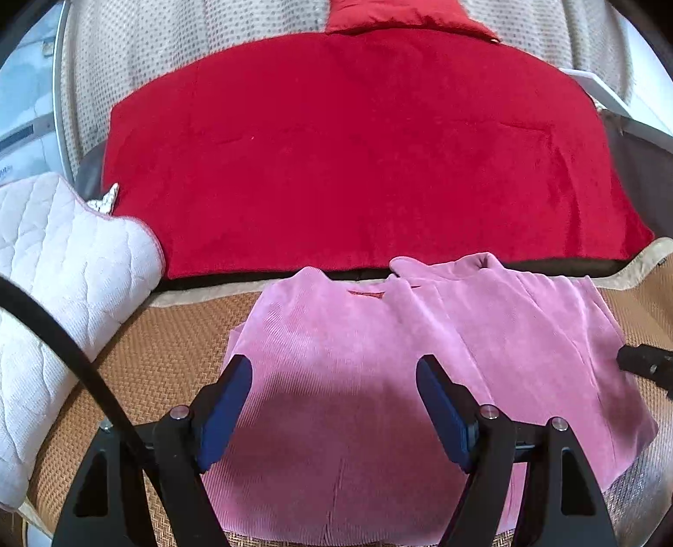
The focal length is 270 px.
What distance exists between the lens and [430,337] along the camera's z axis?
22.2 centimetres

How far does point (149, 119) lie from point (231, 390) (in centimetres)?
76.0

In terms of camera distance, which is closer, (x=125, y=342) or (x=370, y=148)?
(x=125, y=342)

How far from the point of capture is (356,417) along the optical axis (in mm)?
168

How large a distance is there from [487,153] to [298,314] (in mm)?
447

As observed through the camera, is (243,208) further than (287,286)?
Yes

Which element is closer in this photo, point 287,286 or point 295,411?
point 295,411

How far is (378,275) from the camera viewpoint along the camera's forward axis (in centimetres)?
41.9

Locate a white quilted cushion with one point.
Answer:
(50, 272)

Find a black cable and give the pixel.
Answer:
(72, 350)

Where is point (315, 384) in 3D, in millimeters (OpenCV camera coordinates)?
(-16, 85, 192)

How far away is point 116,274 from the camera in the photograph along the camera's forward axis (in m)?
0.322

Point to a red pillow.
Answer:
(399, 10)

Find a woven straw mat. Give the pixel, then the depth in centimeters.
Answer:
[168,350], 28.8 centimeters

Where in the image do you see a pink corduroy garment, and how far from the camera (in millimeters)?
[376,337], 235 millimeters

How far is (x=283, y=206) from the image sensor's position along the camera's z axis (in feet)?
1.482

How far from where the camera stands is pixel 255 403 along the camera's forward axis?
172 mm

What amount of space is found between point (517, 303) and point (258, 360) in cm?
24.7

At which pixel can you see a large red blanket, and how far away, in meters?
[355, 154], 0.440 meters

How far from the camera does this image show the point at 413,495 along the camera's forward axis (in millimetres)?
111

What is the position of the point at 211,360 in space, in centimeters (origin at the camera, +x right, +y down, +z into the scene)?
(-14.1, 9.8, 26.6)

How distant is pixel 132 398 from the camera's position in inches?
8.69

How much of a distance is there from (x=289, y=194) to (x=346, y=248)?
140mm
